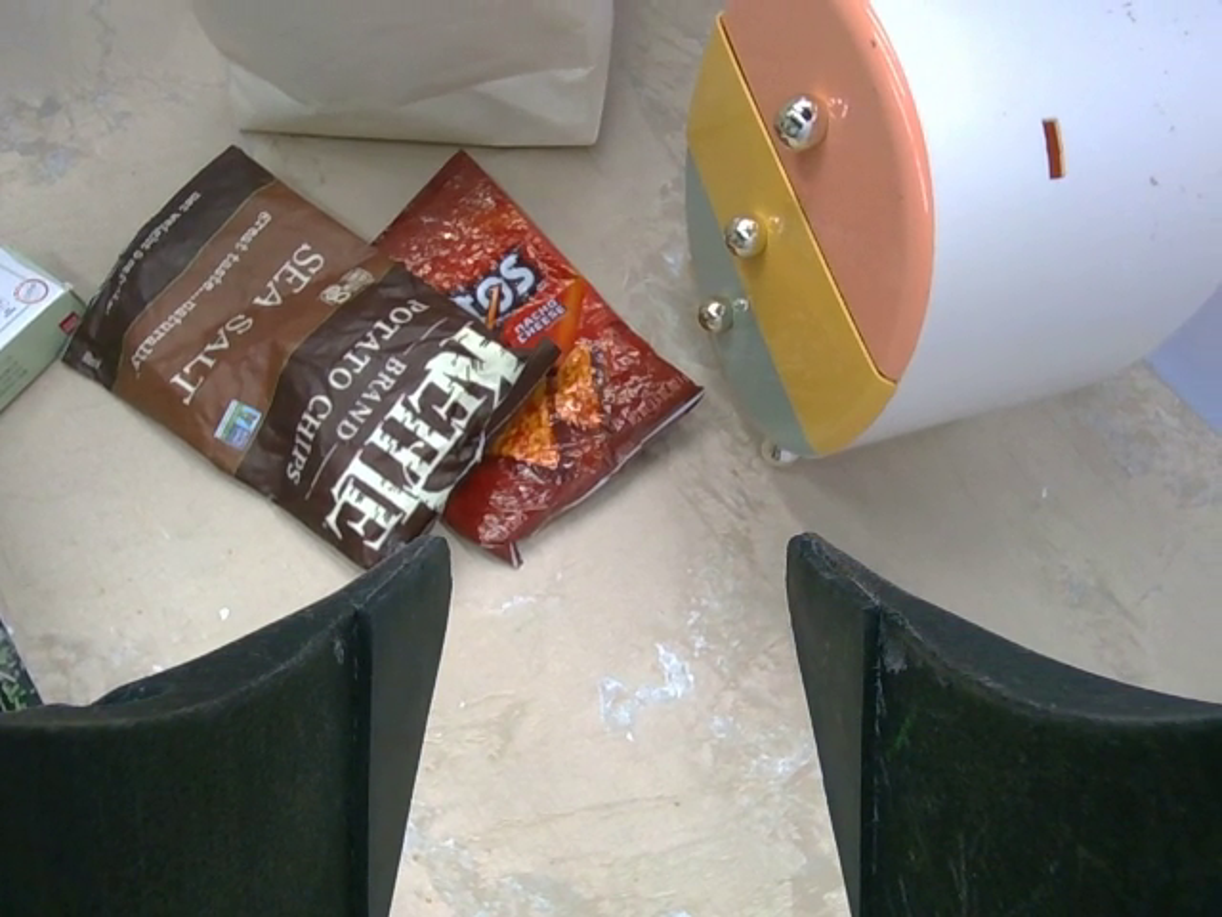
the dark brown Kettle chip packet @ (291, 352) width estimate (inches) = 6.3
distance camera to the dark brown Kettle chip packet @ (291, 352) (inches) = 16.8
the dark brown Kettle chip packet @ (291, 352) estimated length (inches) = 9.8
